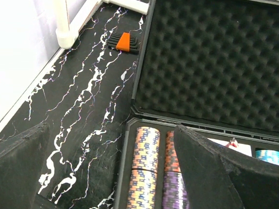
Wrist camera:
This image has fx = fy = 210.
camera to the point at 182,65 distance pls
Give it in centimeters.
It's roughly 36.2 centimeters from the lens.
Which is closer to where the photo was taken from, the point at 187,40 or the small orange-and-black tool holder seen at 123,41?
the point at 187,40
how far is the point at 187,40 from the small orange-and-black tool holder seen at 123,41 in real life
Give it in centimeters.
Somewhere around 18.7 centimeters.
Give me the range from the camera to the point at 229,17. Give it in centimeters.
Looks like 33.1 centimeters.
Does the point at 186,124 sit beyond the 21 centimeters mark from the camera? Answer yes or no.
Yes.
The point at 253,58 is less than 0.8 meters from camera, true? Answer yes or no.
Yes.
